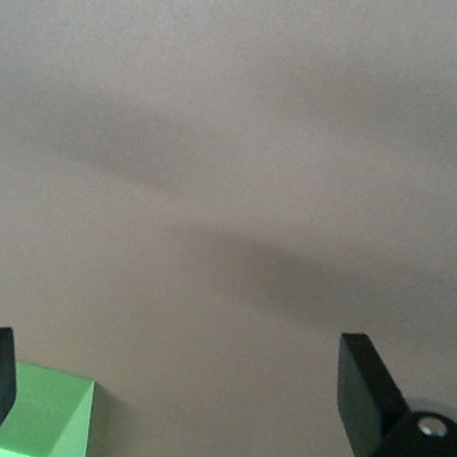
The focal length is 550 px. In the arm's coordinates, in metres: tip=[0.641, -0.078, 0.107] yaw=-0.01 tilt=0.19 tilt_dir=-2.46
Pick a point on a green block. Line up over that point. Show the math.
Green block: pixel (39, 450)
Where the gripper would land: (224, 230)
Error right in the picture ≈ -0.082 m
Error up in the picture ≈ -0.095 m
Picture right, in the arm's axes = (cos(yaw), sin(yaw)) = (cos(-0.01), sin(-0.01)) = (1.000, -0.010)
Picture up, in the arm's axes = (-sin(yaw), cos(yaw)) = (0.010, 1.000)
Move = error right × picture right + error up × picture up = -0.082 × (1.000, -0.010) + (-0.095) × (0.010, 1.000) = (-0.083, -0.094) m
Target = tip + move = (0.641, -0.078) + (-0.083, -0.094) = (0.558, -0.172) m
Distance to move = √((-0.083)² + (-0.094)²) = 0.125 m
Lined up before the move (within 0.02 m)? 0.125 ≥ 0.02, so no
